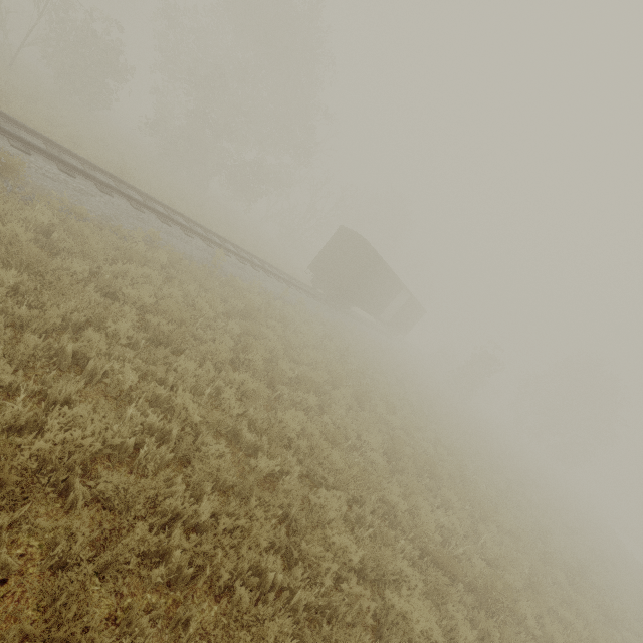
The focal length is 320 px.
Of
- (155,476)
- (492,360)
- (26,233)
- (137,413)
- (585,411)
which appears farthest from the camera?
(585,411)

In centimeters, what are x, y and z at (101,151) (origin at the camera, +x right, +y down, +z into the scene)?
(-1048, -813, 1534)

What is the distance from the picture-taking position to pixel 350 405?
10312 millimetres

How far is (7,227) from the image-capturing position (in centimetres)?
524

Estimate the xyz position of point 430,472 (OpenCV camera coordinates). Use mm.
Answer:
(3279, 4549, 9672)

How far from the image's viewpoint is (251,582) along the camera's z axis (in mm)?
3484

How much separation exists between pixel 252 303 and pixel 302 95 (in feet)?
87.6

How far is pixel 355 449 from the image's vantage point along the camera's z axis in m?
8.53

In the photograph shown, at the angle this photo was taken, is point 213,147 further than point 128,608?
Yes

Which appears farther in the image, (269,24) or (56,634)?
(269,24)

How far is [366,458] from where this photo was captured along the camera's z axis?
317 inches

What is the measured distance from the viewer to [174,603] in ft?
10.2

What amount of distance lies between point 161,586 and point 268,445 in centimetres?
244

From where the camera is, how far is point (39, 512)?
2.97 meters

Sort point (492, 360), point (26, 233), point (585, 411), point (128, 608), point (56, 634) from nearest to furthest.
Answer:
point (56, 634) < point (128, 608) < point (26, 233) < point (492, 360) < point (585, 411)

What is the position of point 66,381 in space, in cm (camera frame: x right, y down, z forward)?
(-312, 73, 394)

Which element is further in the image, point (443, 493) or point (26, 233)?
point (443, 493)

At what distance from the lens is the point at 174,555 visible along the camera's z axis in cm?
312

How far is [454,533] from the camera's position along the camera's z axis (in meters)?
7.81
